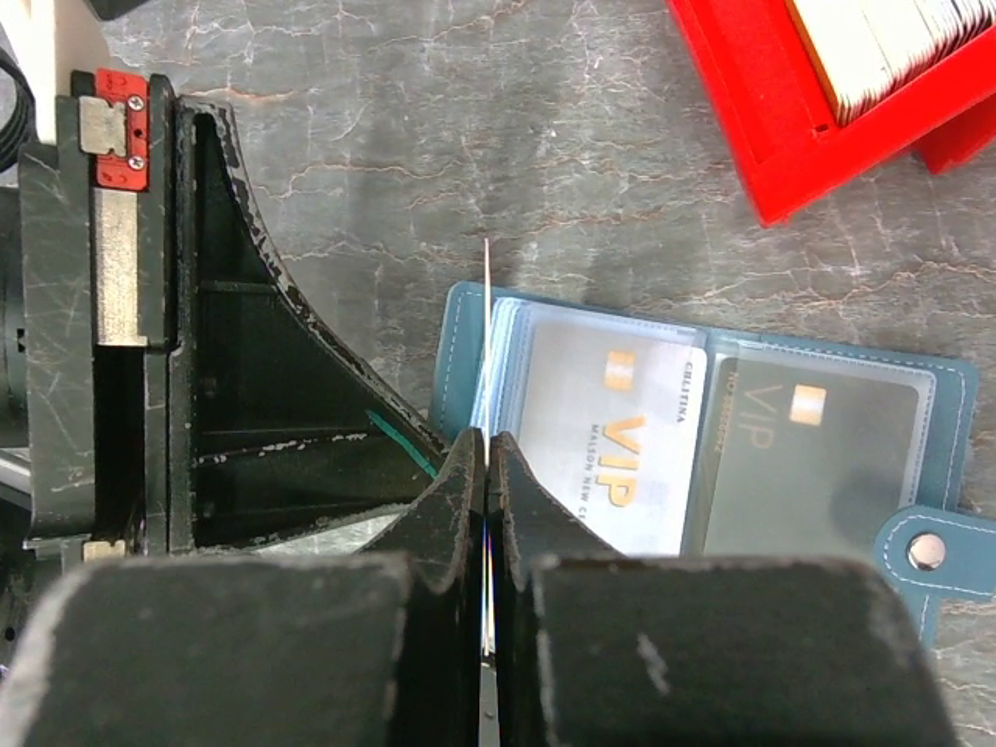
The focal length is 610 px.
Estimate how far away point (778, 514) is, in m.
0.188
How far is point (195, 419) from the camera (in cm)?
13.1
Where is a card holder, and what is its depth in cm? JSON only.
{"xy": [869, 427], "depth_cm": 18.1}
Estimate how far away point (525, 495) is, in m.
0.103
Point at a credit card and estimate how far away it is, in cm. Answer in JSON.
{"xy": [607, 436], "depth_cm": 18.7}
